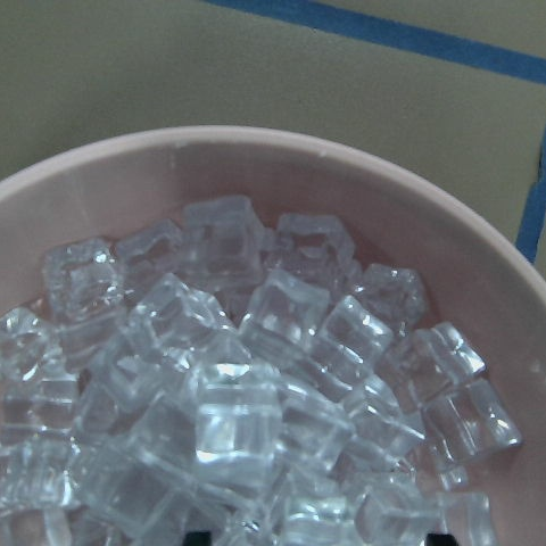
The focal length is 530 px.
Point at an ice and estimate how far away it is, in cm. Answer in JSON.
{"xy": [17, 347], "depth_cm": 16.7}
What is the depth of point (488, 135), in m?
0.22
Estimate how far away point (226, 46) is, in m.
0.21
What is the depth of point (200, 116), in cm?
21.0
